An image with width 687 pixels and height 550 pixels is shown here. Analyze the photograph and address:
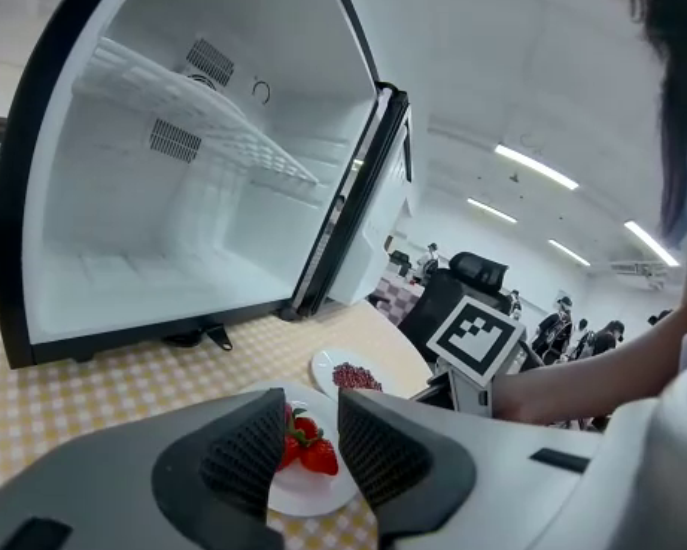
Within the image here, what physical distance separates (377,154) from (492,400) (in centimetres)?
39.4

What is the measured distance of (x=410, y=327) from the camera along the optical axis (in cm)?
133.2

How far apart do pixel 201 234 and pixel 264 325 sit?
0.229 metres

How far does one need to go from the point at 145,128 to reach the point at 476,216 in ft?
20.267

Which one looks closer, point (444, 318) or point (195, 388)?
point (195, 388)

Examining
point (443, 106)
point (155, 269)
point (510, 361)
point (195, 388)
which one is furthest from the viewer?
point (443, 106)

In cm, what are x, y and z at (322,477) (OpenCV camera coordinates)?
(-1.3, 18.6, 16.5)

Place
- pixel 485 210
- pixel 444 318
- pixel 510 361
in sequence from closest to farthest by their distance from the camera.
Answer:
pixel 510 361, pixel 444 318, pixel 485 210

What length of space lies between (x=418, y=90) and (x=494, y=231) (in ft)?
12.761

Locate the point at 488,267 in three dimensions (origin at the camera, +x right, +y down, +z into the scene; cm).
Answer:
(78.7, -4.2, 115.2)

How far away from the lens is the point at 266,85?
362mm

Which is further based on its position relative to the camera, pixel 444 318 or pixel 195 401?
pixel 444 318

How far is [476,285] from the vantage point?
1.175 meters

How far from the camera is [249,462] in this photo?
0.072 metres

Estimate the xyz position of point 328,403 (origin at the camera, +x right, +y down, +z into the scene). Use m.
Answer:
(-0.015, 0.163, 0.263)

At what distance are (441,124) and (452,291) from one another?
12.039ft

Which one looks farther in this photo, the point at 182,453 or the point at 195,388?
the point at 195,388

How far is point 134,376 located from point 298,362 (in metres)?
0.223

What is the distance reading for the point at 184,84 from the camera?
130mm

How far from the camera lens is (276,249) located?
424 mm

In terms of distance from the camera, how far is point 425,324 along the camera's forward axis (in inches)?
50.31

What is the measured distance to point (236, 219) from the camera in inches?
17.61

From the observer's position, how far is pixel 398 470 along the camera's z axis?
0.066 meters
